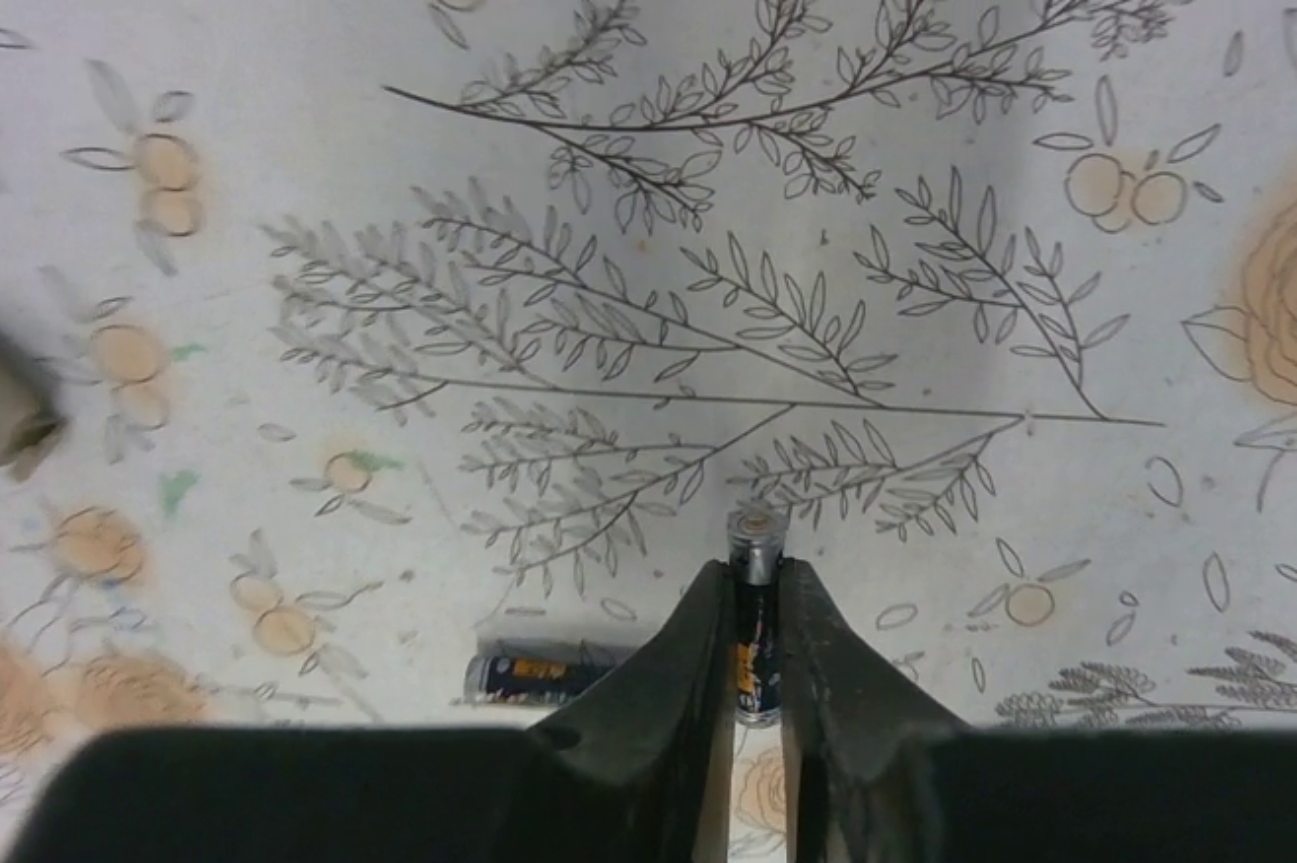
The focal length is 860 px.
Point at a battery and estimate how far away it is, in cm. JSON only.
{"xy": [757, 527], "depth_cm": 15.3}
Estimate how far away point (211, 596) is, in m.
0.173
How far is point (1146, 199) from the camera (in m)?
0.134
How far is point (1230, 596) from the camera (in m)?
0.161
